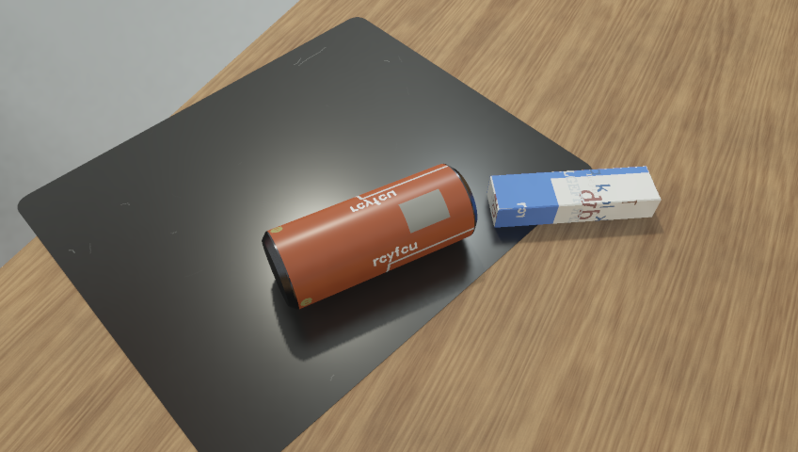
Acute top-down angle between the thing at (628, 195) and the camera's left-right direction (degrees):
5°
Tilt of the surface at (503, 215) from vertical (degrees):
1°
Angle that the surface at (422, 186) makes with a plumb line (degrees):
87°
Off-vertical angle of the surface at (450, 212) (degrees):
43°
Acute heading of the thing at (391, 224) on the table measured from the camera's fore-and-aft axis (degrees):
63°
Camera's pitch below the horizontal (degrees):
53°
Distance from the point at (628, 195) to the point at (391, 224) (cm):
17 cm
